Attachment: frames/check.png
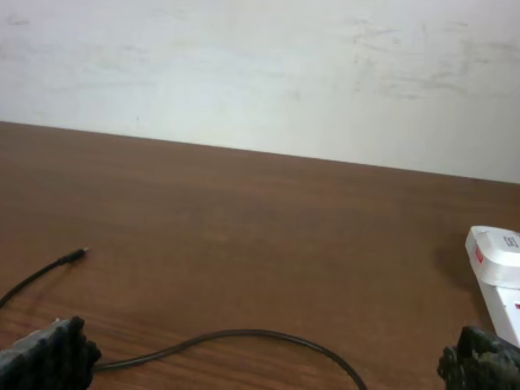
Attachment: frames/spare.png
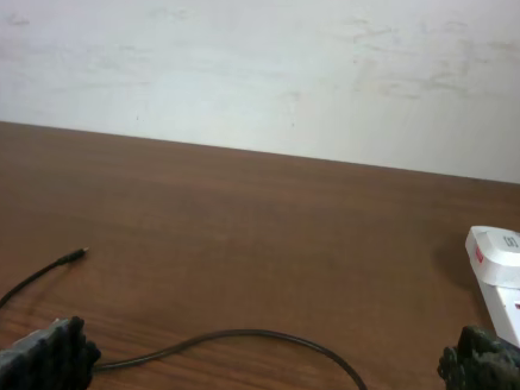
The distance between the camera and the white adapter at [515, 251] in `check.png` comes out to 319 millimeters.
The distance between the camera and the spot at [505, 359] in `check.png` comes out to 73 millimeters.
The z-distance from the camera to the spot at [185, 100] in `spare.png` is 630 millimeters.
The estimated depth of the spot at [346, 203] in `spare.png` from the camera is 500 millimeters.
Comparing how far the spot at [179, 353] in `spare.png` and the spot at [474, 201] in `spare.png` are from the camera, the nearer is the spot at [179, 353] in `spare.png`.
